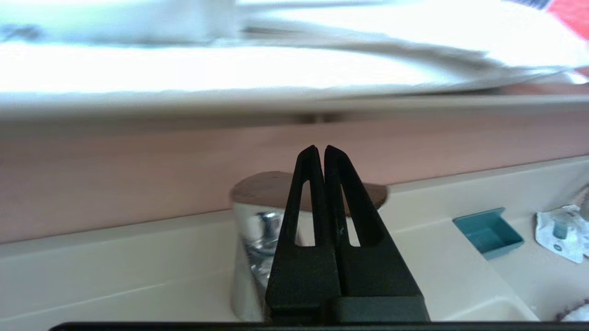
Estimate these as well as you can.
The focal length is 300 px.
| direct distance the surface at column 263, row 244–the surface at column 263, row 228 | 1.6 cm |
| front-most of the surface at column 148, row 311, the surface at column 263, row 228 | the surface at column 263, row 228 |
| the surface at column 219, row 261 observed depth | 33.3 cm |
| the surface at column 231, row 146 range from camera | 27.9 cm |
| the surface at column 263, row 244 depth from viewpoint | 21.6 cm |
